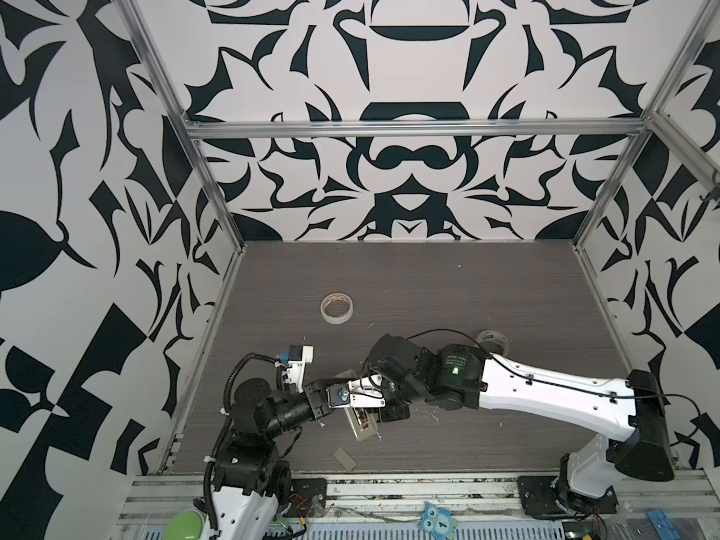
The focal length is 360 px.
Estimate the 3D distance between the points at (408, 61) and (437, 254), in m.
0.60
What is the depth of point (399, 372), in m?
0.52
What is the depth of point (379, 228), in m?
1.23
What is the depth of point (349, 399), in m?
0.56
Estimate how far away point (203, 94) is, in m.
0.89
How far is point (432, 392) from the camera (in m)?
0.51
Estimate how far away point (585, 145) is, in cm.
102.0
